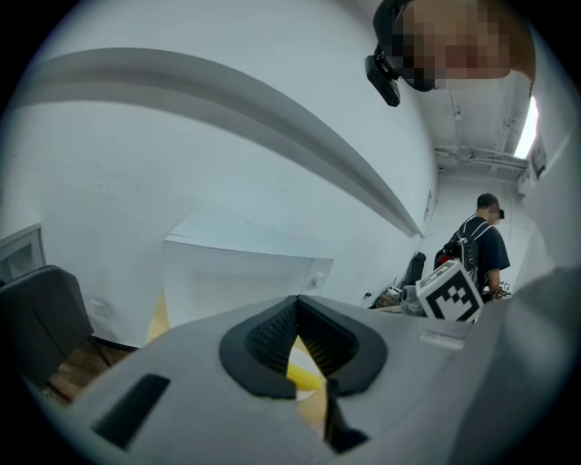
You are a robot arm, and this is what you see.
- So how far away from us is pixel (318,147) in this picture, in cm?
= 66.8
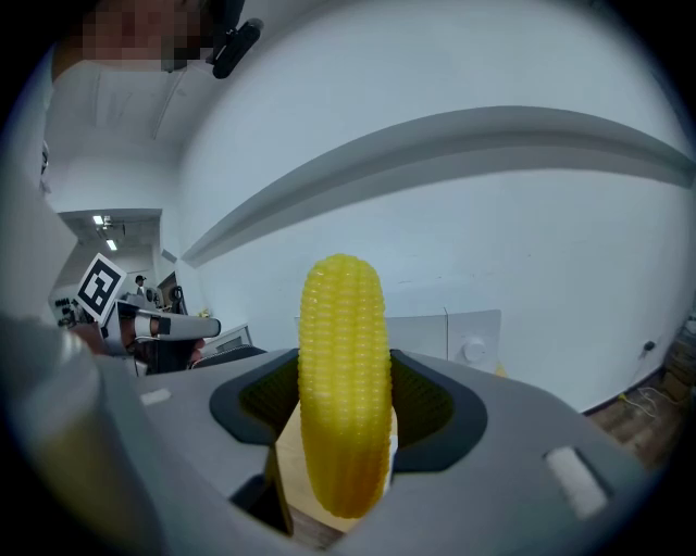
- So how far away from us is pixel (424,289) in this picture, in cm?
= 56.7
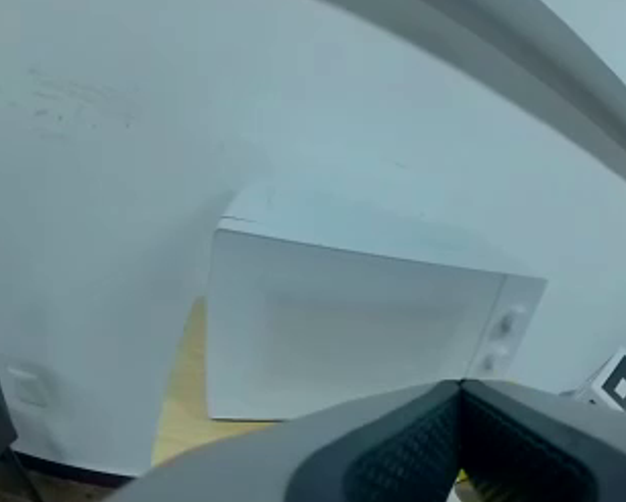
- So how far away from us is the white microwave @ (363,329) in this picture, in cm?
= 36.1
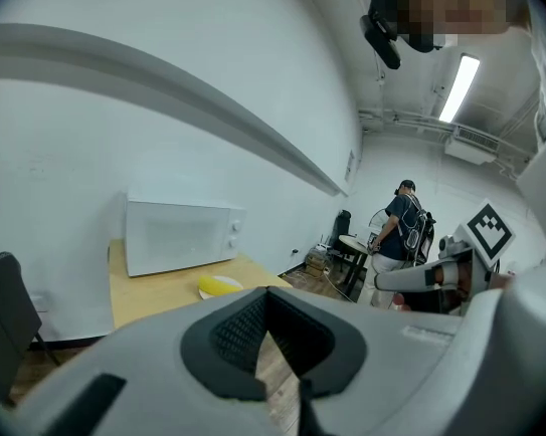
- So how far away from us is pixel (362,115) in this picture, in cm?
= 244.9
